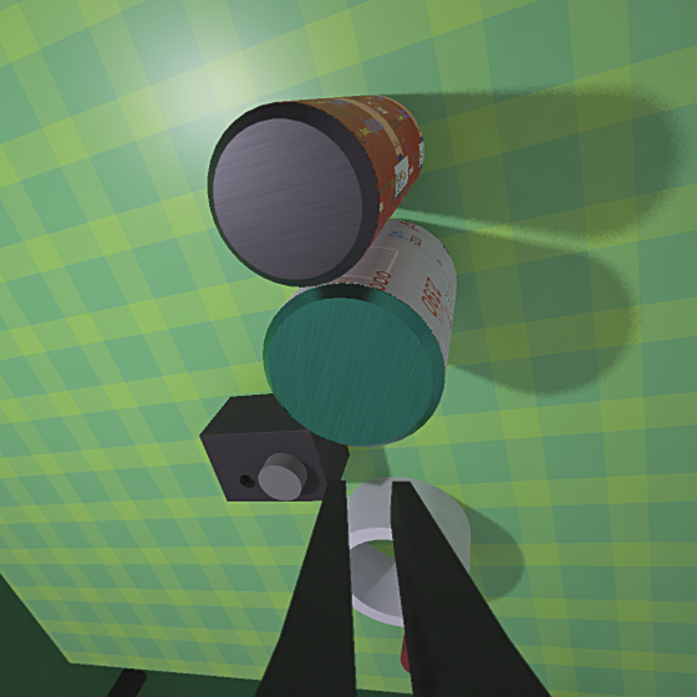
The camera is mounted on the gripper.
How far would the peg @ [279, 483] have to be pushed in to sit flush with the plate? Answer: 1.2 cm
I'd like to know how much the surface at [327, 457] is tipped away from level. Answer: 90 degrees
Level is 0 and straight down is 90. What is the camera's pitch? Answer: 59 degrees
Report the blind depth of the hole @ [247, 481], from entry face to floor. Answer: 0.7 cm
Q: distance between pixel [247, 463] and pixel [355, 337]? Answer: 16.8 cm
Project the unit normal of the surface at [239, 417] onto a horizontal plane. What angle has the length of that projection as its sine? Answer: 90 degrees
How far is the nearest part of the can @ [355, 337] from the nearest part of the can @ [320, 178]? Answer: 0.8 cm
